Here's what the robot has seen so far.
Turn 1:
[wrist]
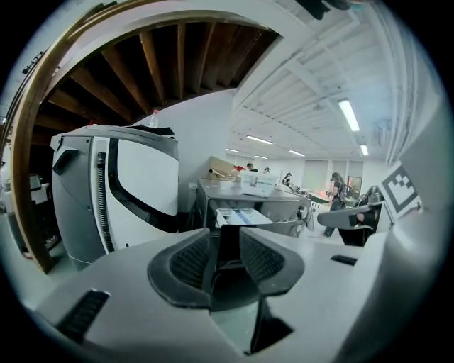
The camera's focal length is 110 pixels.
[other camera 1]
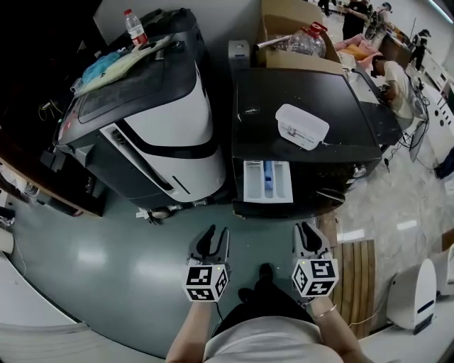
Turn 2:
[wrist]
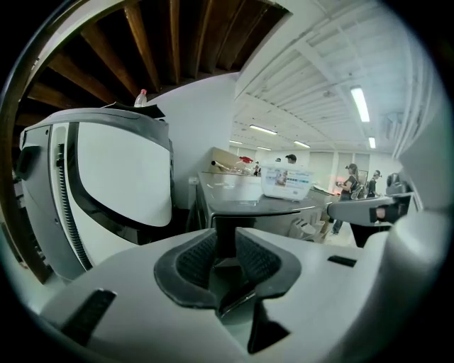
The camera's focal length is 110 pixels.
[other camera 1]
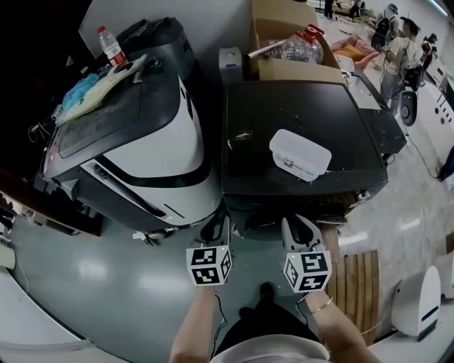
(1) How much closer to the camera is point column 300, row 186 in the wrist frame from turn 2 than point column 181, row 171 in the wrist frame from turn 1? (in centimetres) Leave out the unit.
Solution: 134.5
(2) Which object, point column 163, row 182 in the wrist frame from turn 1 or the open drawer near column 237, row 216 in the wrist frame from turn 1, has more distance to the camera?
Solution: point column 163, row 182 in the wrist frame from turn 1
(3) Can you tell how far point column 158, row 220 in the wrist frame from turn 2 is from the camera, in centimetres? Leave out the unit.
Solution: 31.2
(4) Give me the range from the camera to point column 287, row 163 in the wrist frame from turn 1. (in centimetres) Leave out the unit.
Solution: 594.0
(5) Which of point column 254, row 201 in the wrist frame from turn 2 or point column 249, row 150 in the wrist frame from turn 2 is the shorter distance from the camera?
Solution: point column 254, row 201 in the wrist frame from turn 2
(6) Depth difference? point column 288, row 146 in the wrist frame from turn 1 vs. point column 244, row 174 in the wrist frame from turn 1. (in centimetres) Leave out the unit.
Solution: 449.0
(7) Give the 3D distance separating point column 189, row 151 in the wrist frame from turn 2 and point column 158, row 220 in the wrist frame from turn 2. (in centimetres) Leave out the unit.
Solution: 129.8
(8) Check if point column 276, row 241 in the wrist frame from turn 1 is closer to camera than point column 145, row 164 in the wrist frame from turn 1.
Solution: yes
